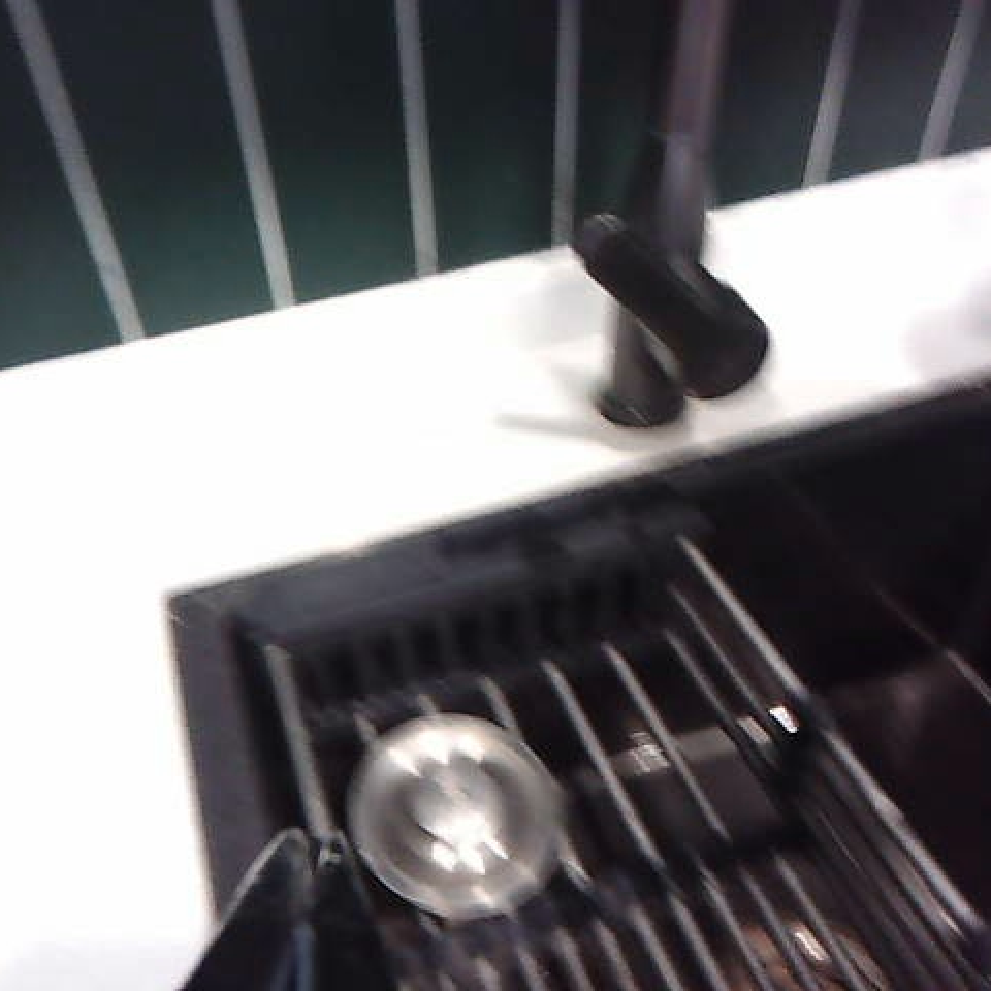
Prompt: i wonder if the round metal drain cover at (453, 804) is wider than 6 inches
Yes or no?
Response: No.

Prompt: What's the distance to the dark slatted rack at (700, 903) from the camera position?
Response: 14.6 inches.

